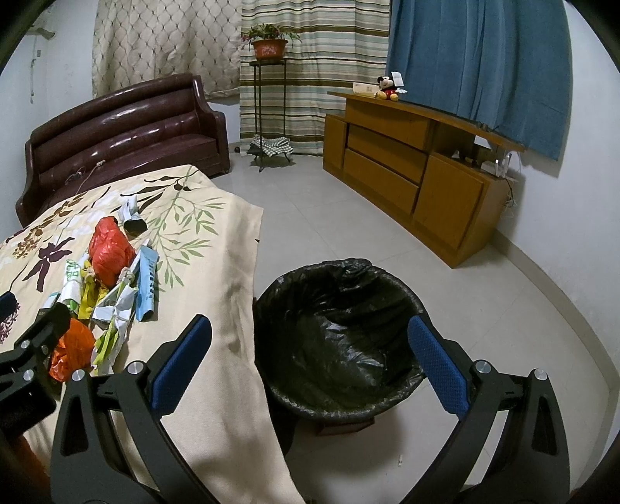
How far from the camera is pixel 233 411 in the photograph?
134mm

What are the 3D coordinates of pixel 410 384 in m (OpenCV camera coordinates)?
(0.114, 0.153, 0.225)

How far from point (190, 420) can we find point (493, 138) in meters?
1.154

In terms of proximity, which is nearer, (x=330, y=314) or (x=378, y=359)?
(x=378, y=359)

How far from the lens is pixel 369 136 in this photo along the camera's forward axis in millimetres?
1324

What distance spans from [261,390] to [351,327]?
0.248m

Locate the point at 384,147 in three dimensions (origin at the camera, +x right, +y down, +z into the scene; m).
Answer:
(0.429, -0.594, 1.241)

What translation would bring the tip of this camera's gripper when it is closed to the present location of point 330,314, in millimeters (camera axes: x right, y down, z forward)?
(34, 75, 277)

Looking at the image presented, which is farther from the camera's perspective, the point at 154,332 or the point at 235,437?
the point at 154,332

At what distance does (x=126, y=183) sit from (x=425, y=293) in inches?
44.66

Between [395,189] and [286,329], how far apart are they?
45.91 inches

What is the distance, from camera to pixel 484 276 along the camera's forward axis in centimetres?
103.4

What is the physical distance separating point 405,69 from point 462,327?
1739mm

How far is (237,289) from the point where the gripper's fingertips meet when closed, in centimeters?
12.5

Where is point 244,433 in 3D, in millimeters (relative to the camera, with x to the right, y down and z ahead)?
(-47, 129, 128)

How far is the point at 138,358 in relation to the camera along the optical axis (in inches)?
5.33

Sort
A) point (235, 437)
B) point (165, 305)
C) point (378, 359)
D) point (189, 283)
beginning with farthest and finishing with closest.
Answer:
point (378, 359) → point (189, 283) → point (165, 305) → point (235, 437)

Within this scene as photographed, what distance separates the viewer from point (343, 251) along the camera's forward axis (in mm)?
1172

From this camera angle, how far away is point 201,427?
4.30 inches

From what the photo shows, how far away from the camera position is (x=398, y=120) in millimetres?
1046

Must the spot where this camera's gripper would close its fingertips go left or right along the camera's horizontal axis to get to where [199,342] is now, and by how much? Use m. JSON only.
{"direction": "left", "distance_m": 0.049}

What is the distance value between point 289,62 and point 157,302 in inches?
89.10

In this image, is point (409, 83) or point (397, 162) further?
point (409, 83)

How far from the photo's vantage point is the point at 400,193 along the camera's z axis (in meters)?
1.262

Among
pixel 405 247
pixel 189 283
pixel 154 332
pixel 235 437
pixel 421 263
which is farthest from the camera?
pixel 405 247

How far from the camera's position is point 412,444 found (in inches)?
18.84

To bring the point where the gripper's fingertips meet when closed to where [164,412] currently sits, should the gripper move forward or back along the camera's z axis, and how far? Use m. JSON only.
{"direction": "back", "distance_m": 0.078}
